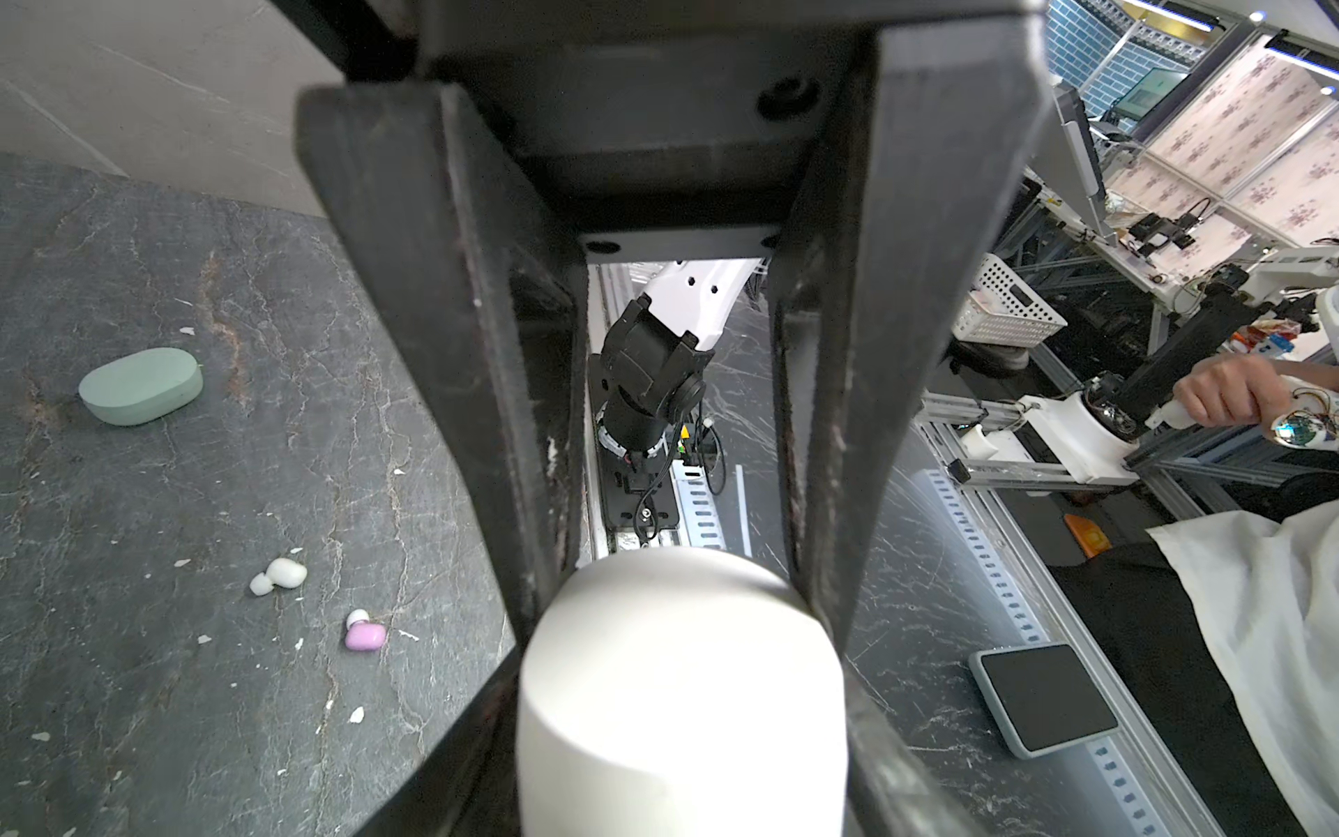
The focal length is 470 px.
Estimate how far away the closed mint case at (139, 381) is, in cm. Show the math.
True size ≈ 4.6 cm
Edge pixels: (130, 355), (153, 419)
Apparent size = √((153 - 130)² + (419 - 355)²) = 68 px
Distance = focal length × true size / apparent size = 470 × 4.6 / 68 = 31.8 cm
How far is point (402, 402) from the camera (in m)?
0.416
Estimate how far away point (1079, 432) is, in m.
0.736
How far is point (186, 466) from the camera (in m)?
0.324
